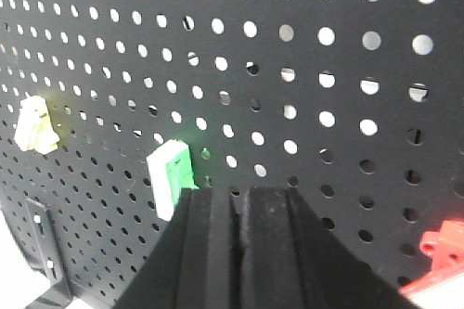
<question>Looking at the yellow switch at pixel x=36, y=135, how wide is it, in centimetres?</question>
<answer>To grasp the yellow switch at pixel x=36, y=135, the gripper must open about 2.3 centimetres.</answer>
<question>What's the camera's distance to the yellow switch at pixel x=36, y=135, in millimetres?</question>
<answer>The distance from the camera to the yellow switch at pixel x=36, y=135 is 285 millimetres.</answer>
